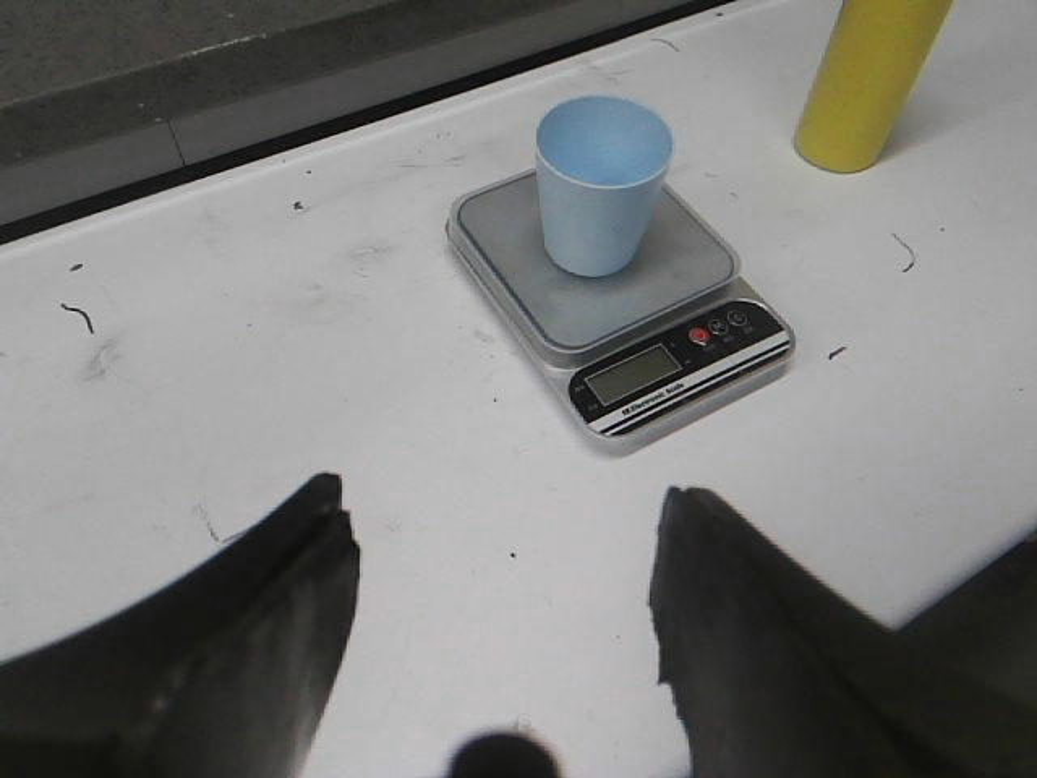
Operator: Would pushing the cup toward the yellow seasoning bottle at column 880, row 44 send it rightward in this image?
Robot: yes
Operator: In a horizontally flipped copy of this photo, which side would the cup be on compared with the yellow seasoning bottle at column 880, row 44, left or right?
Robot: right
